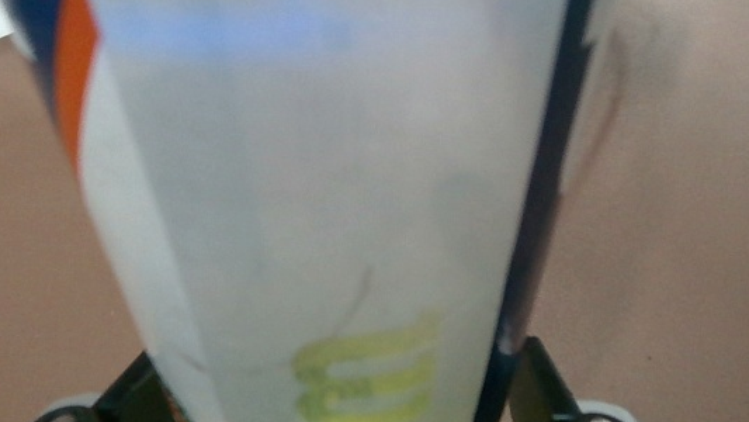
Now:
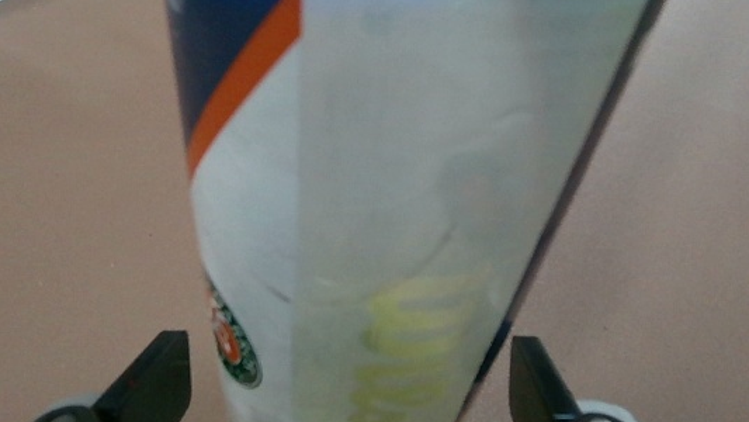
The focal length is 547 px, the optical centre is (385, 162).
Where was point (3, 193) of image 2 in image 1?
[0, 240]
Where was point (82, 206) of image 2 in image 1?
[81, 249]
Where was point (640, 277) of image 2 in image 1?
[683, 297]
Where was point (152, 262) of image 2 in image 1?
hidden
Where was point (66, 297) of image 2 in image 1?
[64, 351]
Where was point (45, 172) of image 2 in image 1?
[43, 215]
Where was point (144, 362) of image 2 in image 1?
on the gripper
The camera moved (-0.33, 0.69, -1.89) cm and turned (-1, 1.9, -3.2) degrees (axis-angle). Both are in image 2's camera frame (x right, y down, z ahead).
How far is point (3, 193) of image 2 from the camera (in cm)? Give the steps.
Same point in image 1: (0, 240)
Lens distortion: small
With the camera's turn undone = (0, 240) rotated by (1, -1.9, 3.2) degrees = (-31, 209)
Shift in x = -31 - 3 = -34 px
Pixels from centre = -31 - 385 = -416 px
Depth = (focal length × move right - pixels from centre × move ahead) / shift = (547 × (-0.33) - (-416) × (-1.89)) / (-34) = (-180.51 - 786.24) / (-34) = -966.75 / (-34) = 28.4 cm
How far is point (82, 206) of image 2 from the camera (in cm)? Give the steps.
Same point in image 1: (81, 249)
Lens distortion: small
With the camera's turn undone = (81, 249) rotated by (1, -1.9, 3.2) degrees = (53, 223)
Shift in x = 53 - 82 = -29 px
Pixels from centre = 53 - 385 = -332 px
Depth = (focal length × move right - pixels from centre × move ahead) / shift = (547 × (-0.33) - (-332) × (-1.89)) / (-29) = (-180.51 - 627.48) / (-29) = -807.99 / (-29) = 27.9 cm
